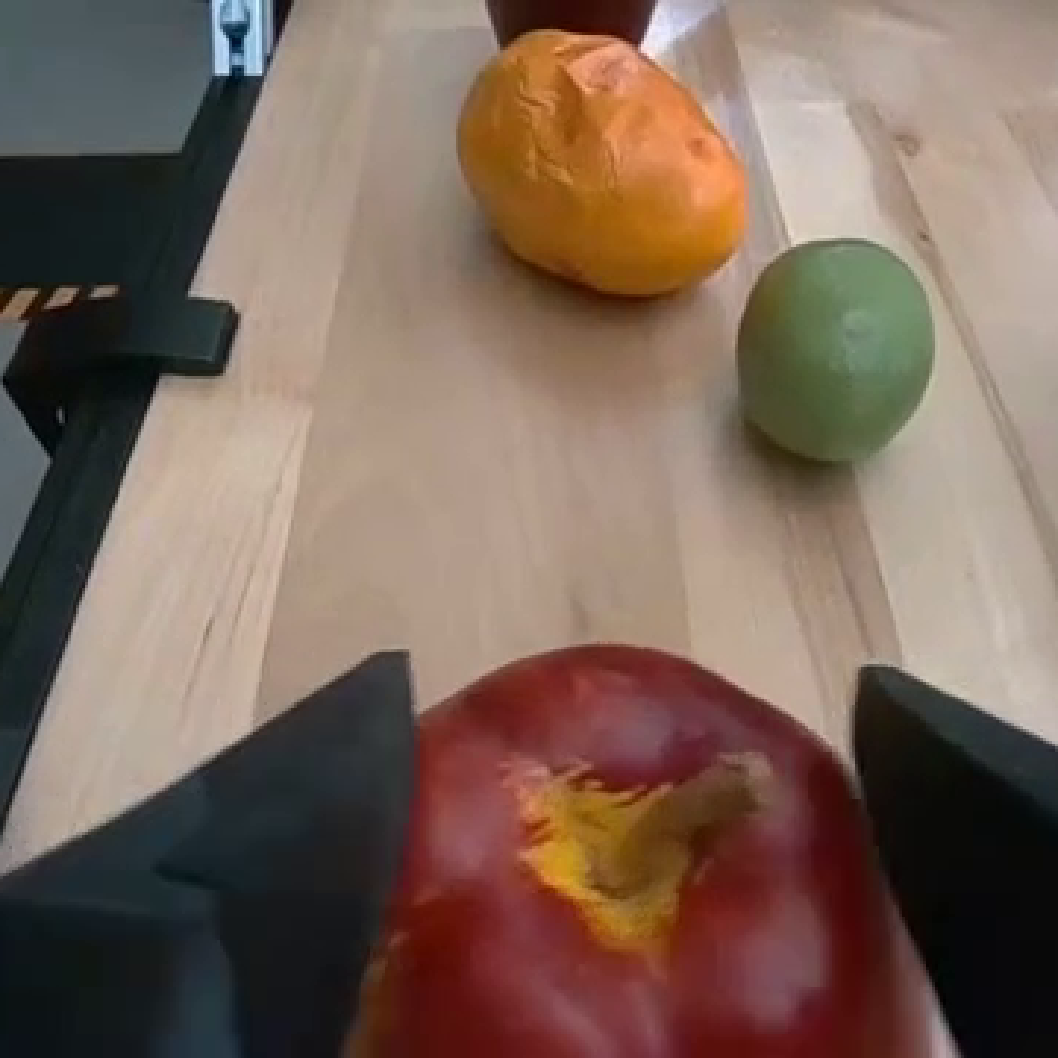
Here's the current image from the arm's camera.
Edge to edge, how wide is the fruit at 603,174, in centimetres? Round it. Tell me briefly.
Around 8 cm across.

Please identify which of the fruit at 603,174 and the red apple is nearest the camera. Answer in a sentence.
The nearer one is the red apple.

